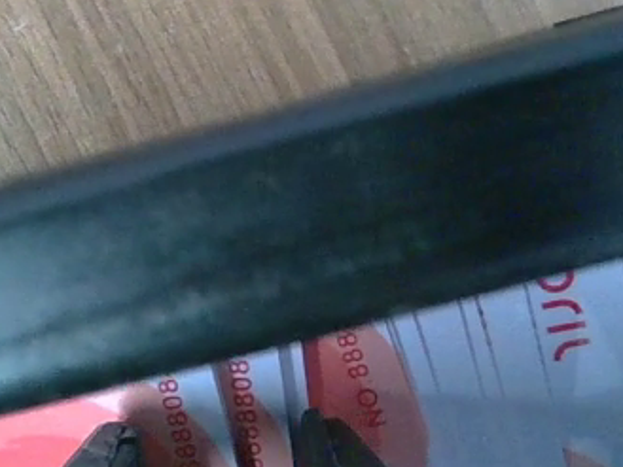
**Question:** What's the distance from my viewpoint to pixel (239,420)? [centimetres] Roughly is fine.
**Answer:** Around 10 cm.

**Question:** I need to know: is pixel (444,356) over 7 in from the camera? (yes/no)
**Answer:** No.

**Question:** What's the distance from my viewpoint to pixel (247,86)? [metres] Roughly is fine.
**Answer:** Around 0.11 m.

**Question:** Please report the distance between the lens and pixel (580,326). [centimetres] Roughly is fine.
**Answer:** Around 11 cm.

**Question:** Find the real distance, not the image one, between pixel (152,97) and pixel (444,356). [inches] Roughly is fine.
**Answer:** Around 2 in.

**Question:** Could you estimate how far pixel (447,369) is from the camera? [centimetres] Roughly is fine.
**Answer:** Around 11 cm.

